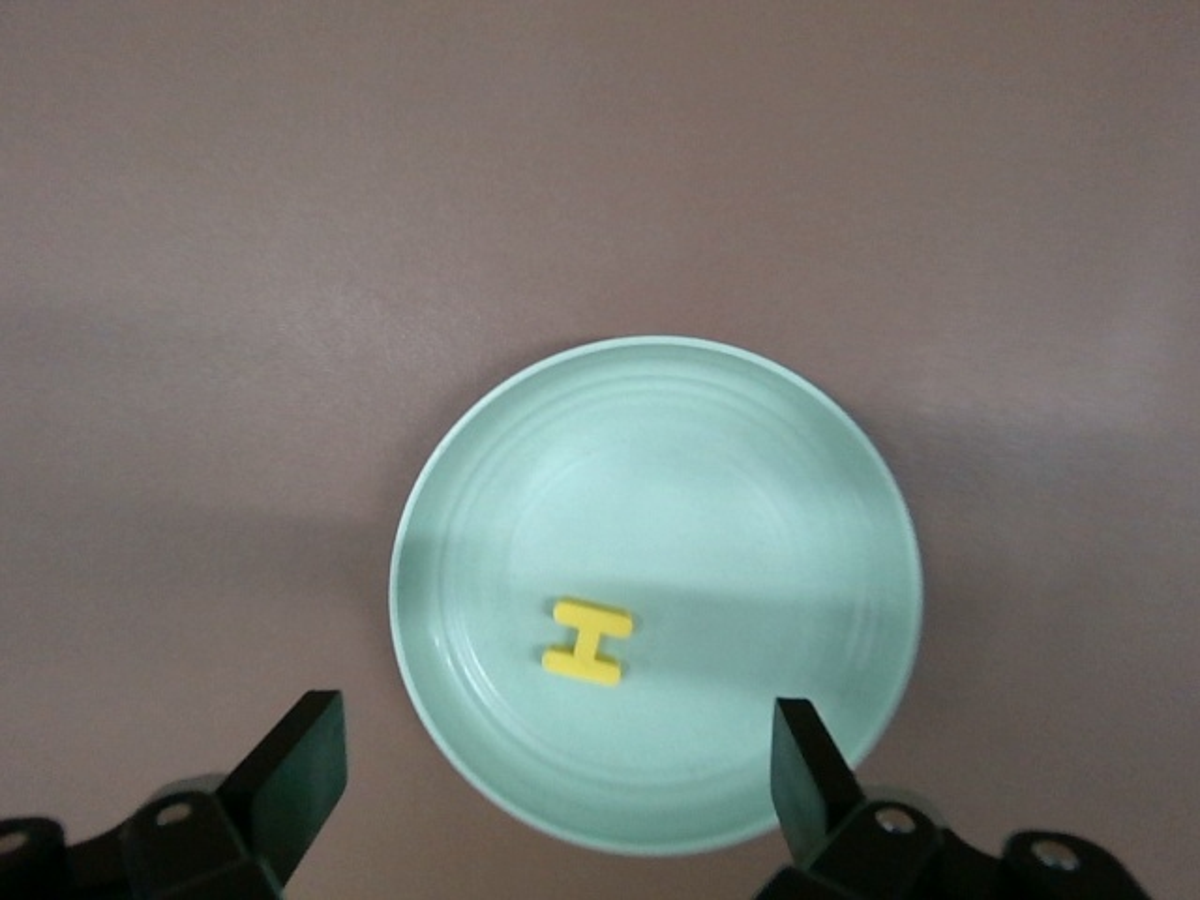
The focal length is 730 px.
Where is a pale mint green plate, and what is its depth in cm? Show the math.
Pixel: (672, 479)
Edges: (442, 750), (864, 434)
Span in pixels = √((864 - 442)² + (750 - 434)²) = 527 px
Physical span ≈ 19.9 cm
Depth = focal length · physical span / span in pixels = 730 · 19.9 / 527 = 27.6 cm
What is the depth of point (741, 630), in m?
0.29
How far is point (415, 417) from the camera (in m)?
0.29
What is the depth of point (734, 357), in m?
0.27
